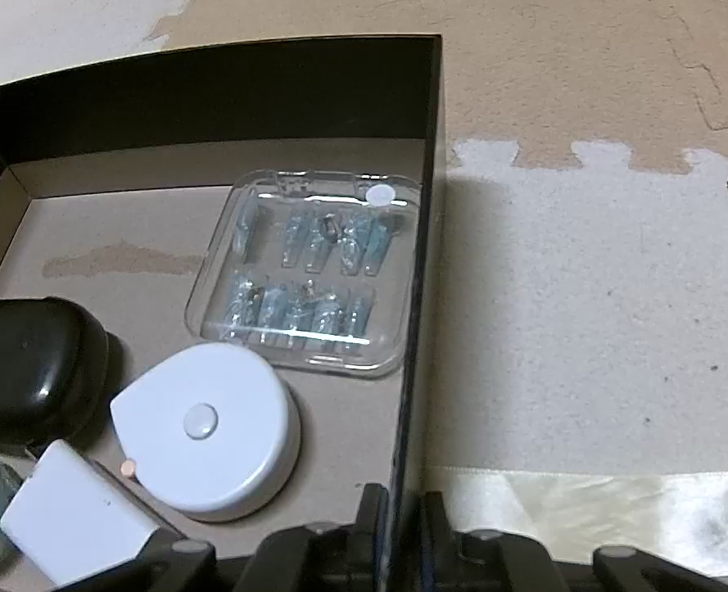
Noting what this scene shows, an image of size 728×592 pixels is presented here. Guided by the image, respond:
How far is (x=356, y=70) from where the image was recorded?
186mm

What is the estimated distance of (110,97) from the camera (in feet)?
0.667

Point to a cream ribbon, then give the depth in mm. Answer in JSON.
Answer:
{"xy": [638, 509], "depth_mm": 153}

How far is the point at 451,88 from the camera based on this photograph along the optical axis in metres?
0.258

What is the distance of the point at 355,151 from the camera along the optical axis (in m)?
0.214

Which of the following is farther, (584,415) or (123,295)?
(123,295)

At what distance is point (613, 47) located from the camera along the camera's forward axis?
266 millimetres

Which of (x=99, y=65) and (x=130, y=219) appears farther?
(x=130, y=219)

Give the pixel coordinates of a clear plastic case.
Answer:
(310, 272)

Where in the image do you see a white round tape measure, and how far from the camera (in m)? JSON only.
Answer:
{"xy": [212, 436], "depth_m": 0.165}

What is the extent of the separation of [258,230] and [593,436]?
0.135m

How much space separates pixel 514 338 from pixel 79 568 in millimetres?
149

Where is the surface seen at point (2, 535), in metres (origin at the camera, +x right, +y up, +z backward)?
(-0.123, -0.076, -0.166)

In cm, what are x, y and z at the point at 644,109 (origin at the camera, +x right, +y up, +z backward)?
(12.1, 8.5, -24.1)

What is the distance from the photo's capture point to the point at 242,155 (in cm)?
22.3

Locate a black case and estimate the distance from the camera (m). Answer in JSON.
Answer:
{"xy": [7, 374], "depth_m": 0.171}

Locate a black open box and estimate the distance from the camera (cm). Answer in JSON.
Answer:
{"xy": [196, 92], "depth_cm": 20.1}

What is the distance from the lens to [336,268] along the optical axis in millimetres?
206

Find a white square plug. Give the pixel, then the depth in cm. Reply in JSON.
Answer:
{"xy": [73, 513], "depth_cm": 15.1}

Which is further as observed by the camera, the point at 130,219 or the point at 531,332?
the point at 130,219

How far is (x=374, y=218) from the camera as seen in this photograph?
0.211m

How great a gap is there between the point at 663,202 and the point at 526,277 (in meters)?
0.068

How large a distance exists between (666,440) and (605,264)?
65 mm
